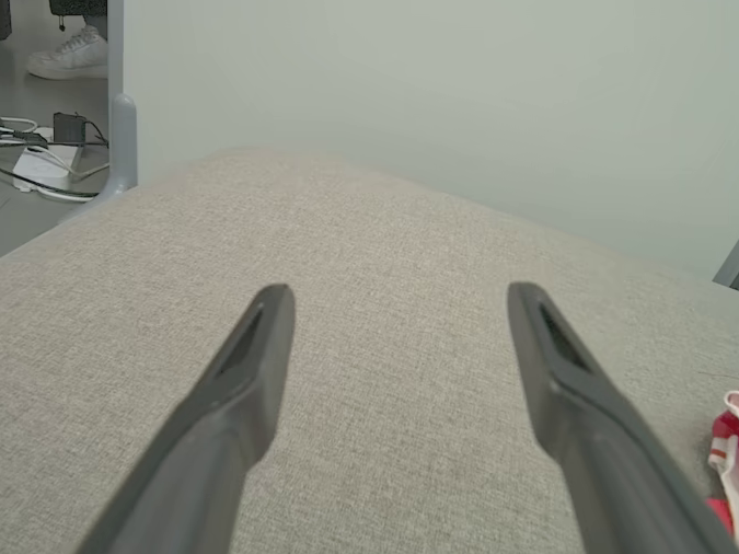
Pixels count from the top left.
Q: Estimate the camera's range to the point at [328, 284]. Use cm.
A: 33.6 cm or so.
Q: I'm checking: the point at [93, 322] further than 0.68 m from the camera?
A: no
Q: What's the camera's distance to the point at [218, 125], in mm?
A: 869 mm, roughly.
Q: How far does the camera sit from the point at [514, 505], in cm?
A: I'd estimate 22.8 cm.
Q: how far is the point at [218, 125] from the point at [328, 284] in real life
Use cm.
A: Around 62.5 cm, point to point.
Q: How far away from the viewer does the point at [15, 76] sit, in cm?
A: Looks like 164.7 cm.
